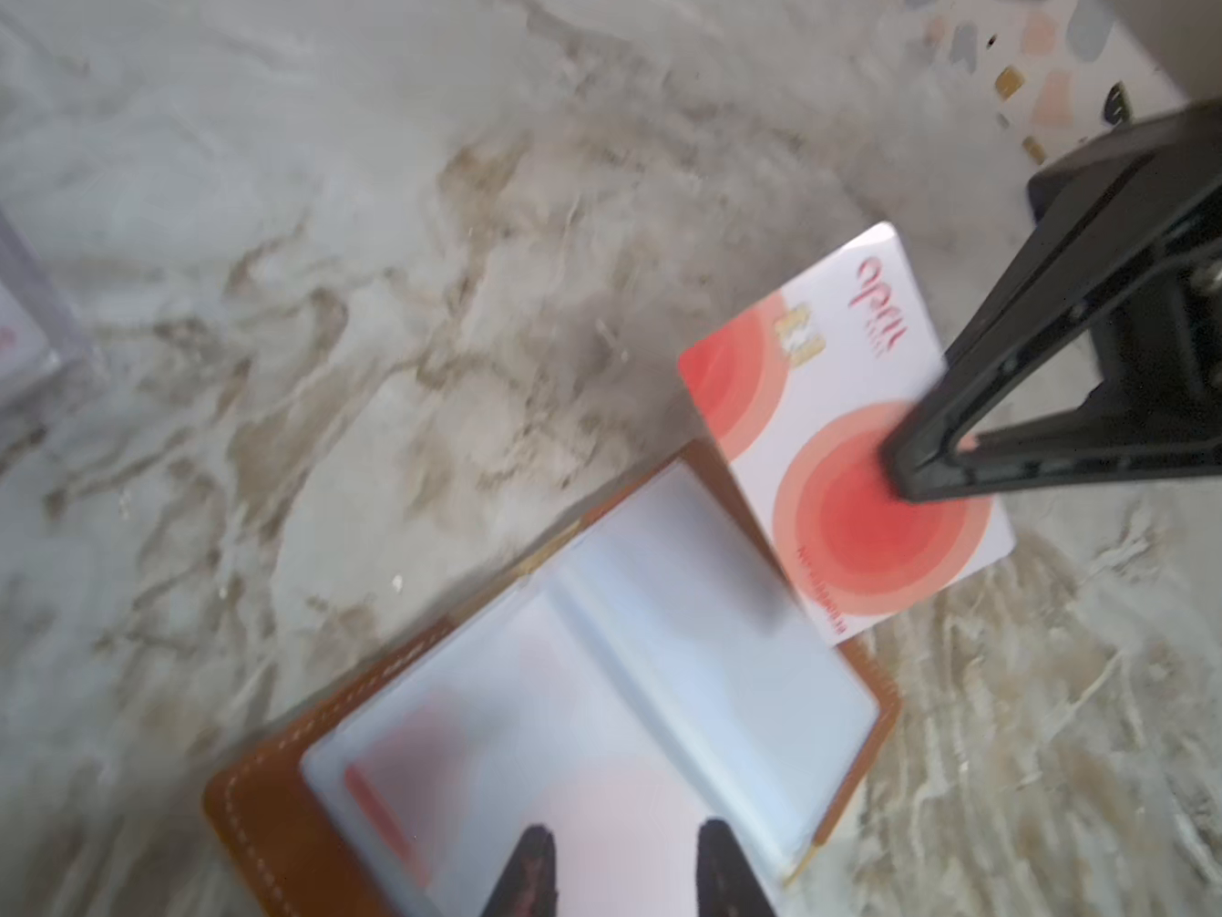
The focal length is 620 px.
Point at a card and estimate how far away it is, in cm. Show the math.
Location: (809, 377)
Opposite edges: (780, 289), (938, 590)
Span in the image = √((938 - 780)² + (590 - 289)²) = 340 px
Real span ≈ 8.4 cm
Distance = focal length × real span / span in the image = 620 × 8.4 / 340 = 15.3 cm
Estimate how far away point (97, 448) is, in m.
0.136
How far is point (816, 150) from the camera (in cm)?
34.1
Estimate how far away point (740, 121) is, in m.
0.318
